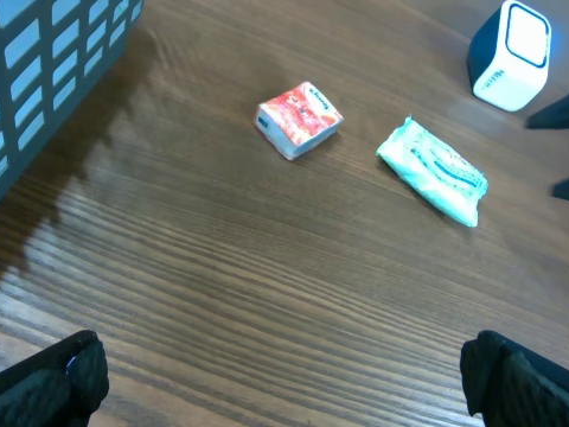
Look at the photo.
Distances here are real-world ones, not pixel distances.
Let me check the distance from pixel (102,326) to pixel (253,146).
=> About 7.6 inches
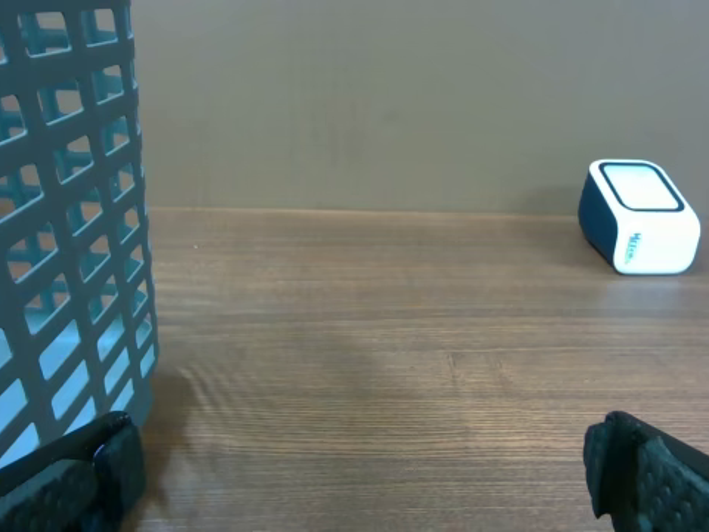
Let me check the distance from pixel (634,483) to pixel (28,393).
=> About 7.8 inches
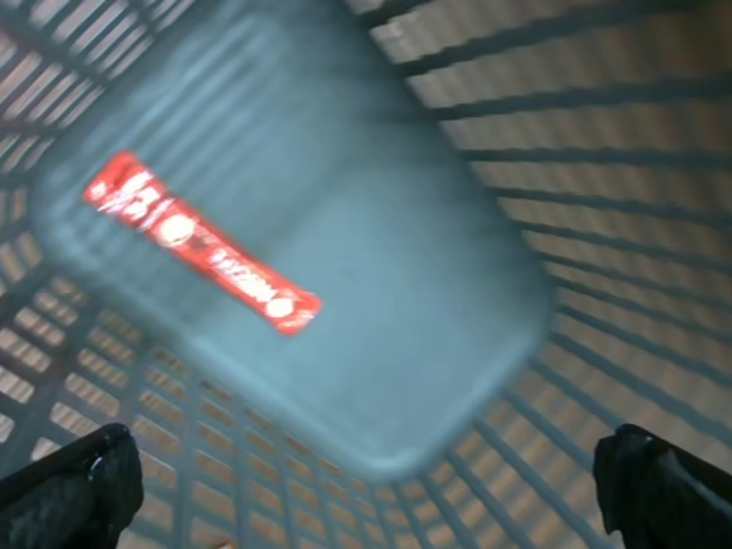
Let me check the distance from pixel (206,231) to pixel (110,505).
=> About 9.3 inches
